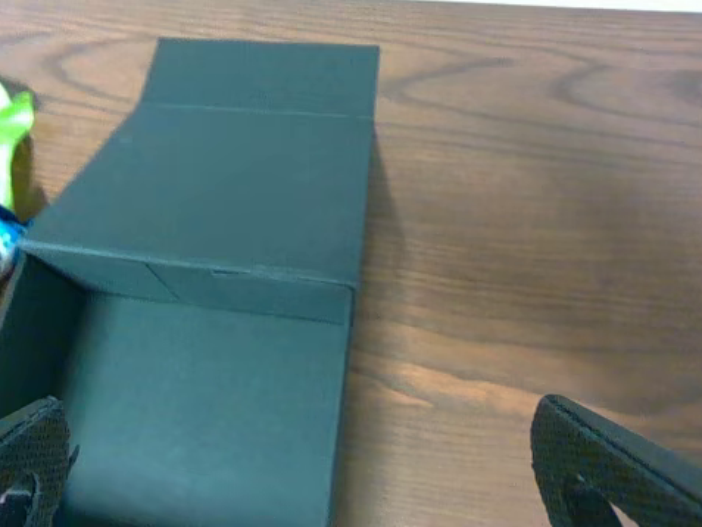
Estimate depth: the container at (195, 409). Roughly is fine. Spell it out.
thirty-one centimetres
Determine the left-right offset of the container at (195, 409) from the fingertips. Roughly is fine. Spell it out.
seven centimetres to the left
